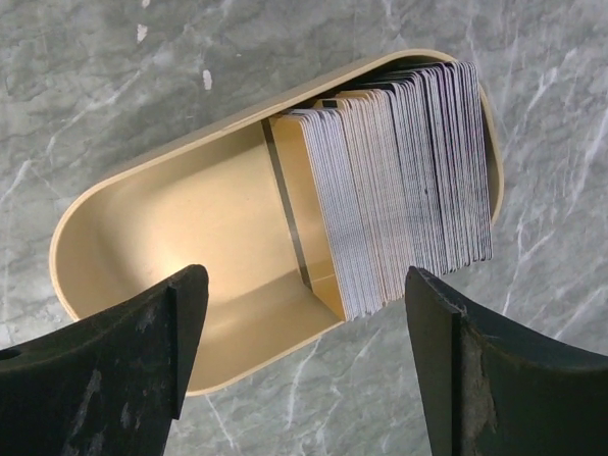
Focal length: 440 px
- Estimate how far from the lens the spot at pixel (152, 237) is.
- 8.4 in
- How much more depth does the spot at pixel (109, 291) have than the spot at pixel (509, 330)?
- 4.5 in
- I'd like to know which is nearer the camera: the spot at pixel (569, 325) or the spot at pixel (198, 204).
- The spot at pixel (198, 204)
- Can you tell how far the spot at pixel (188, 127) is from the camera?
- 7.9 in
